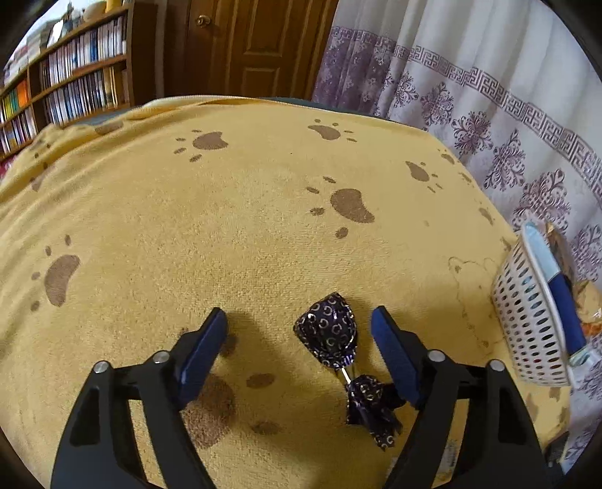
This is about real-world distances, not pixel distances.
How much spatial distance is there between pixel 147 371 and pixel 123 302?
0.08 metres

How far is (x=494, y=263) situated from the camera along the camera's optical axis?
195 mm

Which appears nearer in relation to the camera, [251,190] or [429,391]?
[429,391]

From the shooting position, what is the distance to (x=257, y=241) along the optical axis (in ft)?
0.51

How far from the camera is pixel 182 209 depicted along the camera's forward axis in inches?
6.33

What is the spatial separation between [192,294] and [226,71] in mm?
1206

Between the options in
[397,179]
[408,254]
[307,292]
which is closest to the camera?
[307,292]

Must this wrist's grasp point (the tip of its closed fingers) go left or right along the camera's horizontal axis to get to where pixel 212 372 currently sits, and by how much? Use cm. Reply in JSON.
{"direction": "left", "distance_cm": 4.5}

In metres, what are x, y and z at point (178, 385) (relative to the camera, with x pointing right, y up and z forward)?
(-0.041, -0.047, 0.062)

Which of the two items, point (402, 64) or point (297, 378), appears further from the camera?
point (402, 64)

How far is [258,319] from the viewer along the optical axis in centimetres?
12.5

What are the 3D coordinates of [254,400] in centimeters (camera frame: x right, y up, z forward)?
(-2.3, -7.8, 9.9)

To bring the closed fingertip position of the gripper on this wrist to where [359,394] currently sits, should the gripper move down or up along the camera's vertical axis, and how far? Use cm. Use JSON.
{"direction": "down", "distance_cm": 3.4}

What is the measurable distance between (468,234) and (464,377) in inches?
8.31

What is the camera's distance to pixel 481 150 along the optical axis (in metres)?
0.38

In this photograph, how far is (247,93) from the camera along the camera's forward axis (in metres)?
0.98

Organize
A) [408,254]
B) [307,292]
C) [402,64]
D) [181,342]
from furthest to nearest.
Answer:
[402,64] > [408,254] > [307,292] > [181,342]

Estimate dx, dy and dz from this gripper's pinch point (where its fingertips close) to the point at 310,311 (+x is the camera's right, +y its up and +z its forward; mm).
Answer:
(6, 3, -17)

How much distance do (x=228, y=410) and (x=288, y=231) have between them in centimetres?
12.3

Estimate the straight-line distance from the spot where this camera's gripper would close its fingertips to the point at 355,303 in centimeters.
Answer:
3.8

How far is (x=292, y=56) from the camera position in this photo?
2.775 ft

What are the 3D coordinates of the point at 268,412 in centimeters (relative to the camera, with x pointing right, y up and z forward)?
(-1.6, -8.4, 9.6)

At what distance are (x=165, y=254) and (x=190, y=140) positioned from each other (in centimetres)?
15.1

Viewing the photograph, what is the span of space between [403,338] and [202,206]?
0.524 feet

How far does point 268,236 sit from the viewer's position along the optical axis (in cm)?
16.1

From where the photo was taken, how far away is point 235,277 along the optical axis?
13.8 centimetres

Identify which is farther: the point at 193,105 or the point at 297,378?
the point at 193,105
